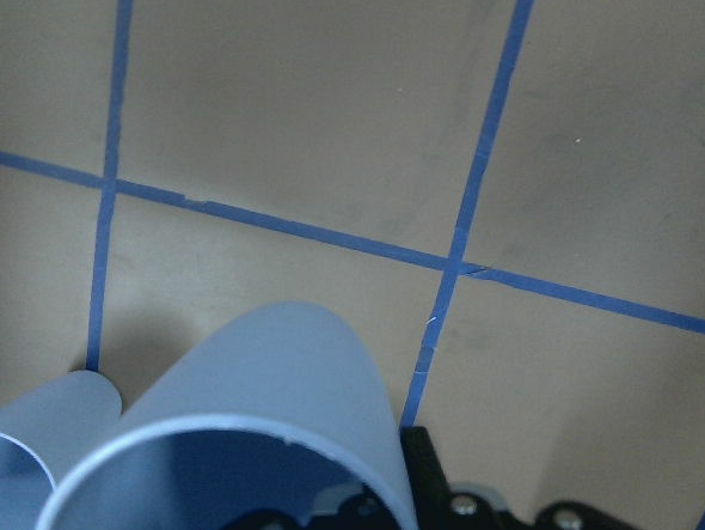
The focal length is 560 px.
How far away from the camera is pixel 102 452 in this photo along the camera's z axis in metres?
0.12

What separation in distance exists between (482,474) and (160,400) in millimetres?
345

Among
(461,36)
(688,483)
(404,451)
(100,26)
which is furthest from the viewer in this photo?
(688,483)

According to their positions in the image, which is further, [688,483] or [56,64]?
[688,483]

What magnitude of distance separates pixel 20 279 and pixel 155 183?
13.4 cm

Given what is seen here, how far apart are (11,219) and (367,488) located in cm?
38.4

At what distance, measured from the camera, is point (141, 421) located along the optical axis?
0.404 ft

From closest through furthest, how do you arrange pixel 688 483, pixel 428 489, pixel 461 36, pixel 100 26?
pixel 428 489, pixel 461 36, pixel 100 26, pixel 688 483

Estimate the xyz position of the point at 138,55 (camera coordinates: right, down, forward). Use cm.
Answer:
(-13.8, -13.5, 35.6)

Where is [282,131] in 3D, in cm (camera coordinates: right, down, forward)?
(-4.5, -8.7, 36.1)

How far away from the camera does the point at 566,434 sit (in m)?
0.40

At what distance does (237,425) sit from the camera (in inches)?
4.69

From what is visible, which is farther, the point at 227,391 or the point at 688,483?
the point at 688,483

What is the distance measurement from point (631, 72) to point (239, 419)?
0.32 m

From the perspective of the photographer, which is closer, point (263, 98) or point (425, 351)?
point (263, 98)

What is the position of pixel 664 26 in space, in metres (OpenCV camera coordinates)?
(0.182, -0.138, 0.320)

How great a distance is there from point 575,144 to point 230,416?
0.30 metres

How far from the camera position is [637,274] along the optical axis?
363 millimetres

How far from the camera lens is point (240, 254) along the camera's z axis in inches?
15.29

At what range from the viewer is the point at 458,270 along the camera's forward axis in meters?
0.38

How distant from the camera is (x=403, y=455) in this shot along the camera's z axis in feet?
0.48

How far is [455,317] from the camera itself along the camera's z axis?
385mm

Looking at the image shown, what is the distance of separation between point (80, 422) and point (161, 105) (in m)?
0.22
